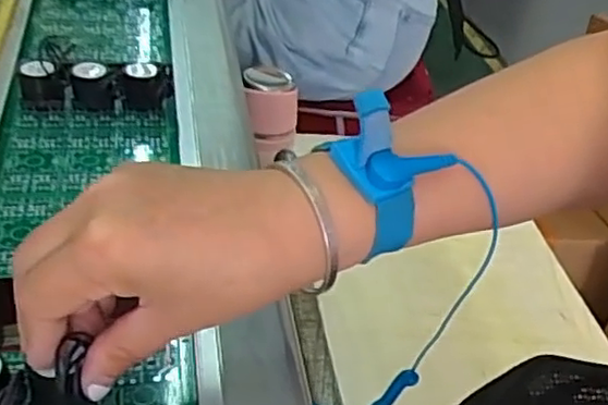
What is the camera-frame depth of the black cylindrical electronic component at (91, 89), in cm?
46.4
